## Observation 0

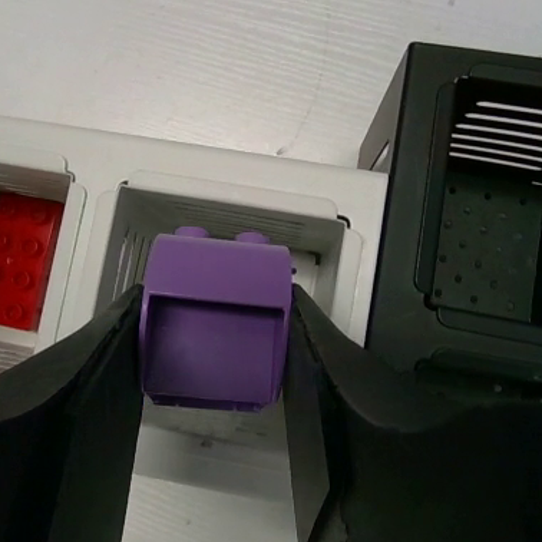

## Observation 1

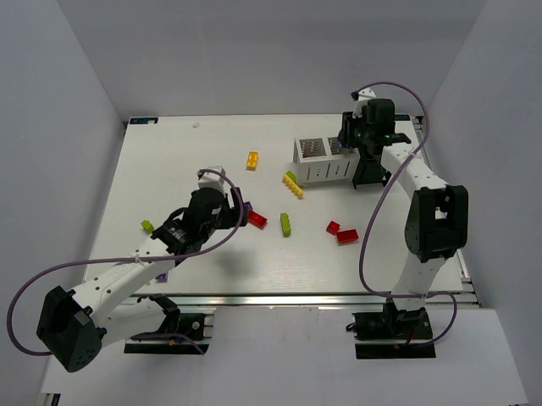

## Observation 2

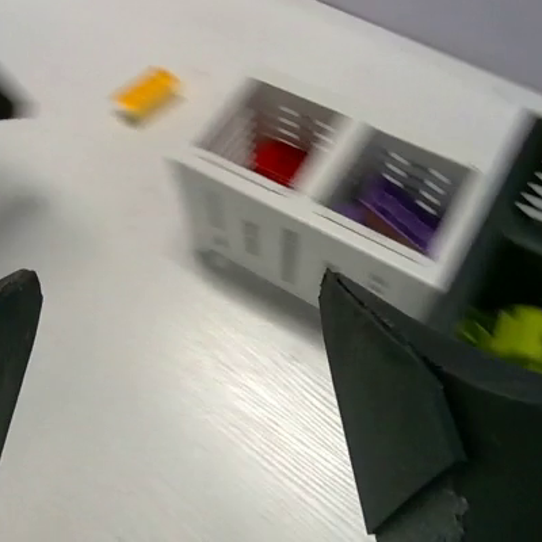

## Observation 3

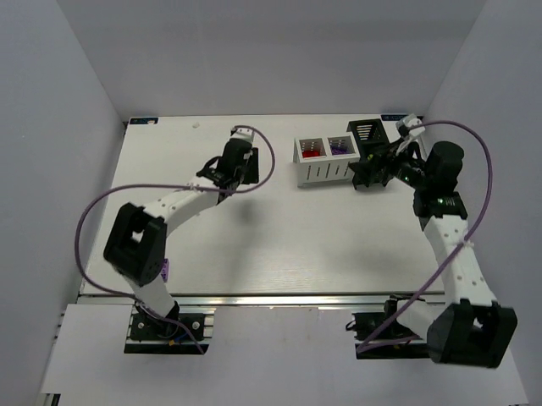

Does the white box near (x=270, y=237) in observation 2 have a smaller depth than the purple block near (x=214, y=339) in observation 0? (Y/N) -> N.
